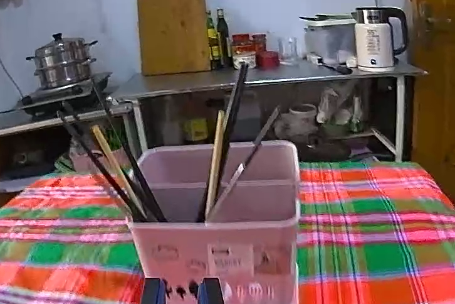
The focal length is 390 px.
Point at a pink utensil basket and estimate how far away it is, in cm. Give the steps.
Pixel: (248, 241)
Opposite edges: (130, 229), (297, 229)
Apparent span = 297 - 130 = 167 px
Real span ≈ 14.0 cm
Depth = focal length · real span / apparent span = 390 · 14.0 / 167 = 32.7 cm
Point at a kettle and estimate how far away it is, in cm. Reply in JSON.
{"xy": [373, 31], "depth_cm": 115.8}
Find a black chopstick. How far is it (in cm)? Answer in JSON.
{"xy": [143, 190], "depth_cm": 35.6}
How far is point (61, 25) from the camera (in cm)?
171.1
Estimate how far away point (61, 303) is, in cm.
40.4
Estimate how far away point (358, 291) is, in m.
0.347
